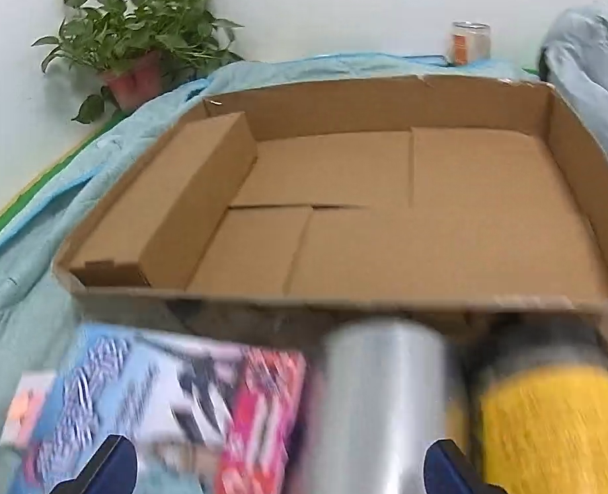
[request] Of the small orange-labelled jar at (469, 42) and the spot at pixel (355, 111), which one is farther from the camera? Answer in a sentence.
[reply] Of the spot at pixel (355, 111) and the small orange-labelled jar at (469, 42), the one sitting further away is the small orange-labelled jar at (469, 42).
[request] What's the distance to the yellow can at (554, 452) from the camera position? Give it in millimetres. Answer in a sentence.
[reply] The estimated depth of the yellow can at (554, 452) from the camera is 118 mm.
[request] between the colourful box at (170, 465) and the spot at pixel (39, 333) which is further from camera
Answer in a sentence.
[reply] Measured from the camera, the farther of the colourful box at (170, 465) and the spot at pixel (39, 333) is the spot at pixel (39, 333).
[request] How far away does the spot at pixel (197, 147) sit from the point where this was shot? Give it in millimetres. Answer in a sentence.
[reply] The distance between the lens and the spot at pixel (197, 147) is 407 mm.
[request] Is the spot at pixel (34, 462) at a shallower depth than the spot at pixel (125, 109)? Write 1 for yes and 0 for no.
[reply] 1
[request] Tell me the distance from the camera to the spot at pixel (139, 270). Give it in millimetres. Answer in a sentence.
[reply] Seen from the camera, the spot at pixel (139, 270) lies at a depth of 277 mm.
